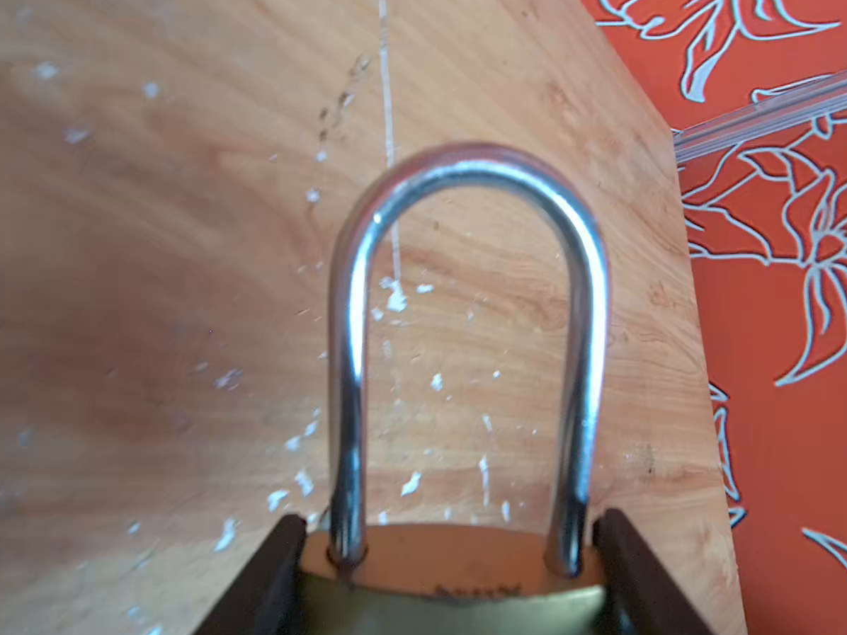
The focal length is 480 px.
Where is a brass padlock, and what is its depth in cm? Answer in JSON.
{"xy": [447, 613], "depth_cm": 7.0}
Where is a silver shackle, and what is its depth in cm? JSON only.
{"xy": [489, 165], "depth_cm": 7.1}
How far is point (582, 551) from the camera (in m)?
0.08
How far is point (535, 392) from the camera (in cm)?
29.9
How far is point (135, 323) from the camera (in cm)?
14.1
